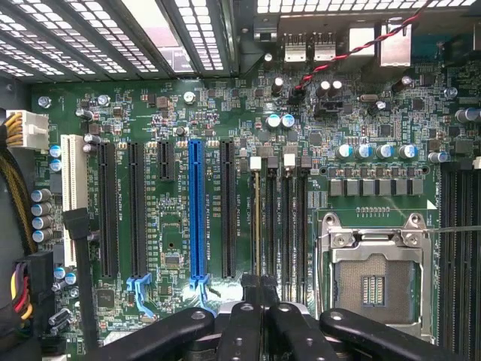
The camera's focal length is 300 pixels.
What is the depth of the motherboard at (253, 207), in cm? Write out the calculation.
Real size: about 26.5 cm
Opposite edges: (51, 217), (441, 198)
Size in pixels = sqrt((441 - 51)^2 + (217 - 198)^2) = 390 px
Distance from the camera = focal length * real size / size in pixels = 300 * 26.5 / 390 = 20.4 cm
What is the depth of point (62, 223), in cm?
20.5
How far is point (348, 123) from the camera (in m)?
0.194
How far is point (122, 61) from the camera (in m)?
0.168
